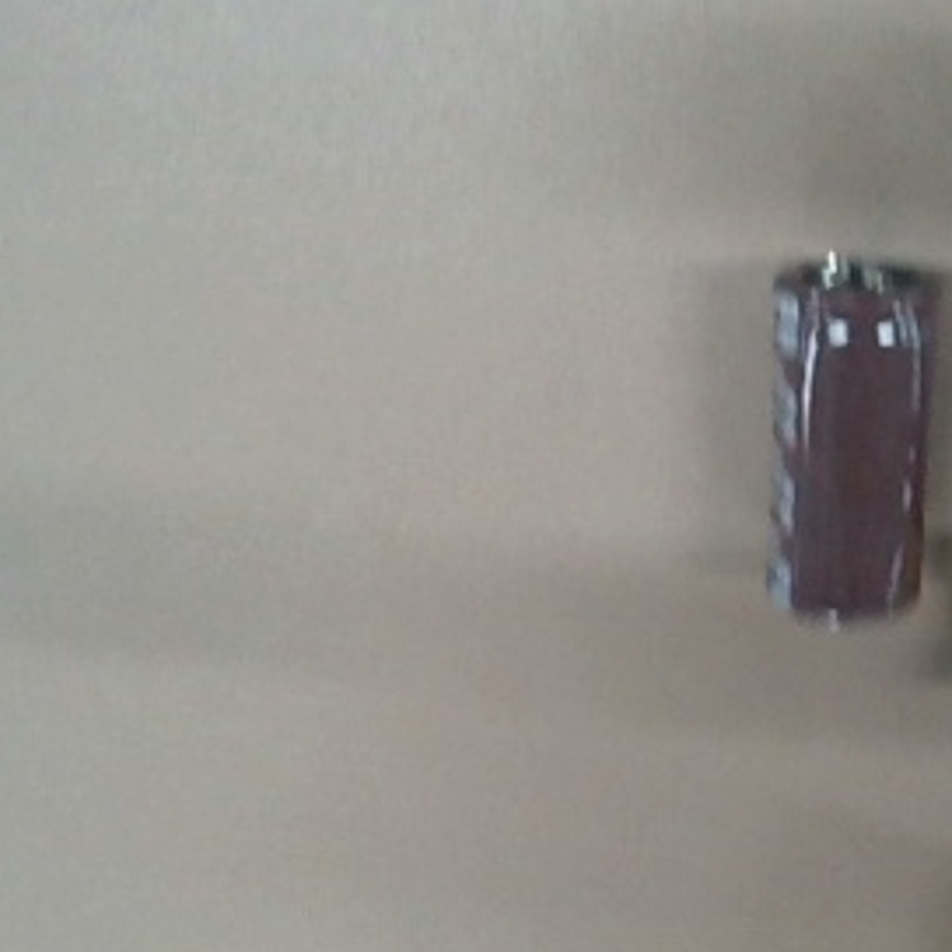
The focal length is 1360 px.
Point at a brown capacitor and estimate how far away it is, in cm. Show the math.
Location: (852, 435)
Opposite edges: (855, 260), (855, 621)
Apparent size = 621 − 260 = 361 px
Physical size ≈ 6.5 cm
Depth = focal length × physical size ÷ apparent size = 1360 × 6.5 ÷ 361 = 24.5 cm
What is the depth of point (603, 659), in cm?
29.1
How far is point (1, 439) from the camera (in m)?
0.28
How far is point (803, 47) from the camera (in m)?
0.24
